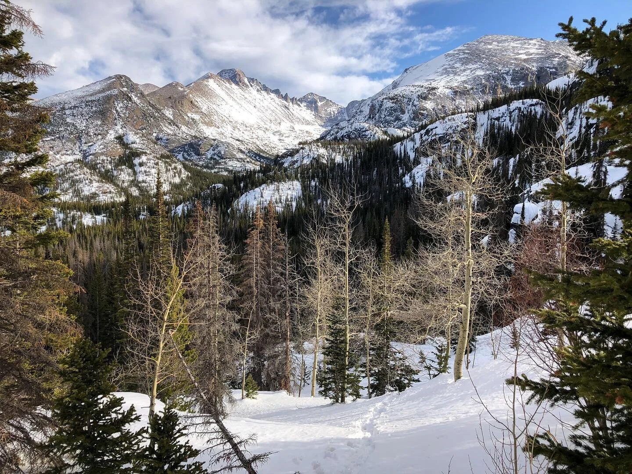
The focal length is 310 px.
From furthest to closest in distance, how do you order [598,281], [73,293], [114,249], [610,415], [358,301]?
[114,249], [358,301], [73,293], [610,415], [598,281]

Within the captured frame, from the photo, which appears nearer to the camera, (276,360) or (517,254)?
(517,254)

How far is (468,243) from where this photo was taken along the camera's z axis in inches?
457

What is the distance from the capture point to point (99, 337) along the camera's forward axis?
37.9m

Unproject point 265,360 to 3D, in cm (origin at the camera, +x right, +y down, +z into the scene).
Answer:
(-423, 1044, 2647)

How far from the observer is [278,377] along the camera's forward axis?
82.5 ft

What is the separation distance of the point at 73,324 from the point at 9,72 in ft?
21.8

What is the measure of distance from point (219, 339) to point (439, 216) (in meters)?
14.1

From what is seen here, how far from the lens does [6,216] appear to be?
8.41m

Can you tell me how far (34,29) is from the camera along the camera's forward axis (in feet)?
21.1

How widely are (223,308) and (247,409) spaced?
636 cm

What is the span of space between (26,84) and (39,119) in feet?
2.99

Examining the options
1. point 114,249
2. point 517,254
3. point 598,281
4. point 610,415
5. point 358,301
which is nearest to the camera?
point 598,281

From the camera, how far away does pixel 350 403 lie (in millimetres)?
15133

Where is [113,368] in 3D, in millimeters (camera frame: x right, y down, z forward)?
(-4750, 3086, 7355)

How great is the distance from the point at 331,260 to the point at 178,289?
1417 centimetres

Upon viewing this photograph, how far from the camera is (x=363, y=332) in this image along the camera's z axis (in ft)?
83.0

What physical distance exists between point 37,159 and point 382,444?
1213 cm

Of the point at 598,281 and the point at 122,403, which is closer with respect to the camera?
the point at 598,281

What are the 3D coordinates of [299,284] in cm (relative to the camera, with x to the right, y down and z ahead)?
(-184, 546, 3606)

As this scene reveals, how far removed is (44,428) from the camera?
7.40 meters

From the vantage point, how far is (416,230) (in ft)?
214

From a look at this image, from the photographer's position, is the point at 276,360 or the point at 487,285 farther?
the point at 276,360
